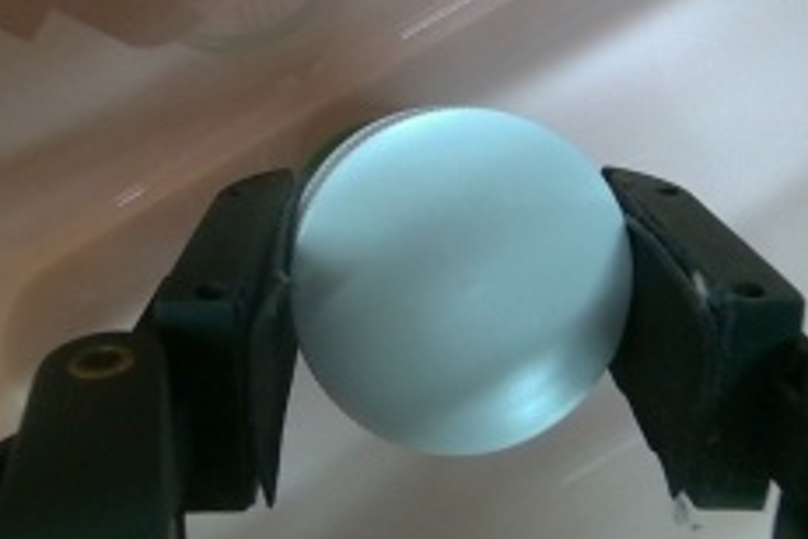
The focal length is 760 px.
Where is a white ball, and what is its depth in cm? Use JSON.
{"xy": [459, 253], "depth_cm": 8.8}
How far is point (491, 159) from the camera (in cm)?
8.8
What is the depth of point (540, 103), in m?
0.151
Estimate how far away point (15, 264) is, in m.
0.146
